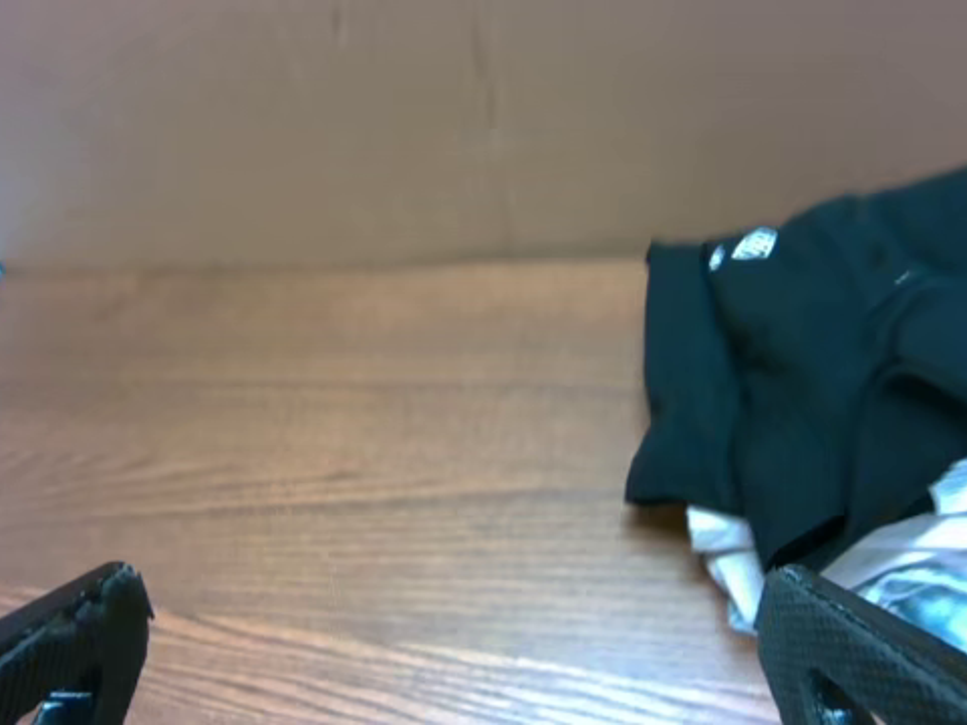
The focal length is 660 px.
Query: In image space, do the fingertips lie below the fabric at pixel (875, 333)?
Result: yes
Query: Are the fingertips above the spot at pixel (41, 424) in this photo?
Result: no
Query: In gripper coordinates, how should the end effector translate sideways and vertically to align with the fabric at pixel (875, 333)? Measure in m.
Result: right by 0.203 m, down by 0.047 m
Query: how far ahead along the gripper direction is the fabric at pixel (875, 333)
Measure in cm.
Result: roughly 22.0 cm
